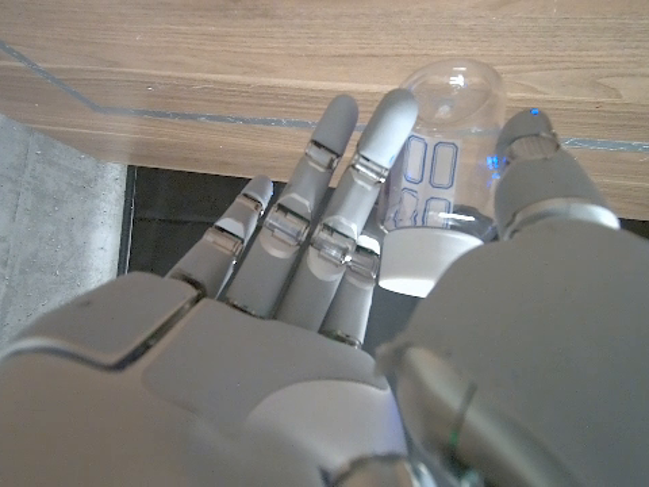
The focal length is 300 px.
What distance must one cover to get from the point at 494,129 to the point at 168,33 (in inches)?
10.79

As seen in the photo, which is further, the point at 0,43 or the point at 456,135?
the point at 0,43

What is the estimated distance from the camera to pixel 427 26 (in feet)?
0.73

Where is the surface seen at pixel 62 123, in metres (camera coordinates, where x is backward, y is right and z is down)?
(-0.482, -0.431, -0.182)

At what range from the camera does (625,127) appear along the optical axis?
0.31 metres

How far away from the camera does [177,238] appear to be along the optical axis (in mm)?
691

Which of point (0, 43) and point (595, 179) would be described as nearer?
point (0, 43)

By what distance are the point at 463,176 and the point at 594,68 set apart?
225mm

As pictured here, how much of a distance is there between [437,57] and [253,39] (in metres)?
0.15

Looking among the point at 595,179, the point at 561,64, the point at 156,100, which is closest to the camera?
the point at 561,64

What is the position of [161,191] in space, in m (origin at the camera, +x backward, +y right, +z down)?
(-0.705, -0.390, -0.114)

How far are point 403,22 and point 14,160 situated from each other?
66.1 cm

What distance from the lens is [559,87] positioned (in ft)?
0.88

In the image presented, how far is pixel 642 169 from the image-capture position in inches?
15.40

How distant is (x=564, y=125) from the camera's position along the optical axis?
1.044 ft

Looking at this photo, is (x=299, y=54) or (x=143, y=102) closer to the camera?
(x=299, y=54)

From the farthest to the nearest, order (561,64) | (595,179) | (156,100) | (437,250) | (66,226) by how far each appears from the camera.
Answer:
(66,226) → (595,179) → (156,100) → (561,64) → (437,250)

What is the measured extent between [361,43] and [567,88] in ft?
0.58

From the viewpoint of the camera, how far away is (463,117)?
0.12 meters

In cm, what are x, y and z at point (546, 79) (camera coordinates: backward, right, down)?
(-25.9, 18.1, -12.4)

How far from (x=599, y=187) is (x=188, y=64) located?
0.56 meters

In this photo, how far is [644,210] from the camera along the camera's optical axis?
52.7cm

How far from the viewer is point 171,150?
1.791ft
